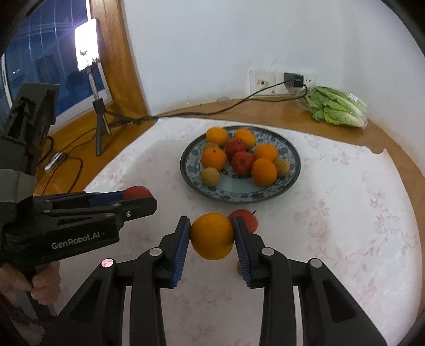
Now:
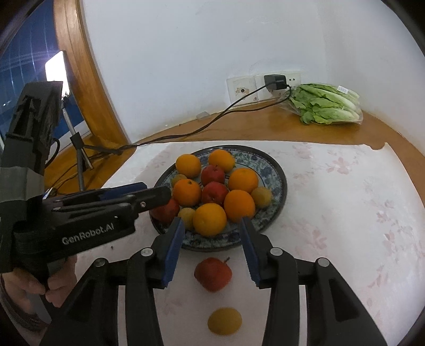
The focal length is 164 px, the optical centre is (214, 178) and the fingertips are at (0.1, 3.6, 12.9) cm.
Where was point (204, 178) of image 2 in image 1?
[229, 149]
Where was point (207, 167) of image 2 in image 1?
[233, 140]
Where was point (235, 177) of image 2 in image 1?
[260, 149]
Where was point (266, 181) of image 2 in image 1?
[282, 158]
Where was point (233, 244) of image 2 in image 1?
[258, 200]
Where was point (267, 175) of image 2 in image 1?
[284, 154]
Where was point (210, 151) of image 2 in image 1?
[235, 128]
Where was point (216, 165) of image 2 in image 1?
[240, 140]
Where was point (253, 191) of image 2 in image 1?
[275, 161]
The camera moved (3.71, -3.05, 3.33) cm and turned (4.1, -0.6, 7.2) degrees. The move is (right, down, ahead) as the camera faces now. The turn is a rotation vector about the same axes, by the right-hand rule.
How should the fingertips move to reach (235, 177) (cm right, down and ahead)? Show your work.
Same point in image 1: (260, 149)
Lens distortion: too large to triangulate
Depth ≈ 18.4 cm
Right of the camera = (x - centre x) × depth / focal length = (235 - 214) × 18.4 / 164 = 2.4 cm
Down from the camera = (y - centre y) × depth / focal length = (177 - 178) × 18.4 / 164 = -0.1 cm
From the fingertips = (right, down, depth) - fingertips = (2.4, -0.1, 18.4) - (0.1, 3.6, 12.9) = (2.3, -3.7, 5.5) cm
Would closing now pinch that exact spot? no
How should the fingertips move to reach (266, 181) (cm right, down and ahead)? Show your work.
Same point in image 1: (282, 158)
Lens distortion: too large to triangulate
Depth ≈ 20.2 cm
Right of the camera ≈ 6.6 cm
Down from the camera ≈ 0.4 cm
From the fingertips = (right, down, depth) - fingertips = (6.6, 0.4, 20.2) - (0.1, 3.6, 12.9) = (6.5, -3.2, 7.3) cm
Would closing now pinch that exact spot? no
